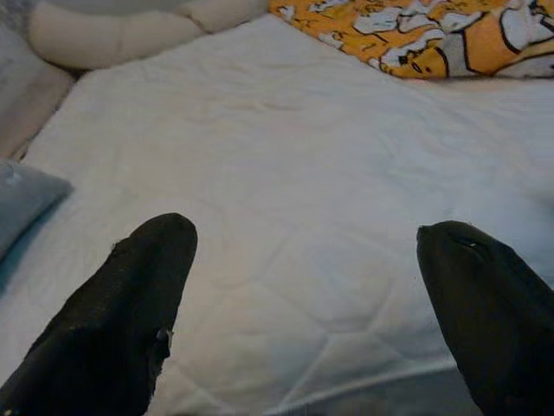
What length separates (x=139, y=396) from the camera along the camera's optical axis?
0.067m

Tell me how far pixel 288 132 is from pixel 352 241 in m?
0.261

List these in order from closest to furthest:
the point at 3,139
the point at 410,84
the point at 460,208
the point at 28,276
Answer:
the point at 460,208 → the point at 28,276 → the point at 410,84 → the point at 3,139

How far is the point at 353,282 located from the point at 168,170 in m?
0.363

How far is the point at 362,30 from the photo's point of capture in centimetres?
84.5

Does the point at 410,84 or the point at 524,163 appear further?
the point at 410,84

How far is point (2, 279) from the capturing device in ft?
1.459

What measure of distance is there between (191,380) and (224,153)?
1.150 feet

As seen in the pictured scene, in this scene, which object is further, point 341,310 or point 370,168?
point 370,168

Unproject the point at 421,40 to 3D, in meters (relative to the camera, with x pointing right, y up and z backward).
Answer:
(0.277, 0.337, -0.699)

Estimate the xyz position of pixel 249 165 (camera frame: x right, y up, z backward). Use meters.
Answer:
(-0.048, 0.068, -0.539)

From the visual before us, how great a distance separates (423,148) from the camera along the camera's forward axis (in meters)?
0.477

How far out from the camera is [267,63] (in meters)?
0.846

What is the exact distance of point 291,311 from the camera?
35.6cm

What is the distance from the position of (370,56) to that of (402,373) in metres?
0.607

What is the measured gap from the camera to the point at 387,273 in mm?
362

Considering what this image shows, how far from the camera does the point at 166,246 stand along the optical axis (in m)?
0.081

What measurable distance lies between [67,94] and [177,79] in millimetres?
392

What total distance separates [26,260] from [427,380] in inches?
19.80

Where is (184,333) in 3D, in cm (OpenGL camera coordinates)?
(-9.7, -12.4, -35.5)

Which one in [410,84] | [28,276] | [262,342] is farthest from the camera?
[410,84]

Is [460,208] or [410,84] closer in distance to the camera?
[460,208]

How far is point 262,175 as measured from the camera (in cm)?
51.1
